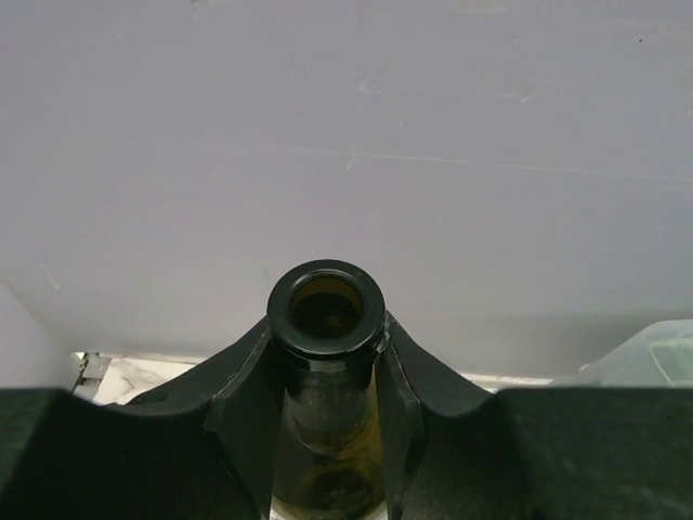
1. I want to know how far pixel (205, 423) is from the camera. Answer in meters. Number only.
0.067
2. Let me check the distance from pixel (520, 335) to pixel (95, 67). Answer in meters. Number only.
0.351
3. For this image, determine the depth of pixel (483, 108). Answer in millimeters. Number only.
212
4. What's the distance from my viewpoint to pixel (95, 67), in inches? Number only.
8.0
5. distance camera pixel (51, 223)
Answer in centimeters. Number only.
28.6
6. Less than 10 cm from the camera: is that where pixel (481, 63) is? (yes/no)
No
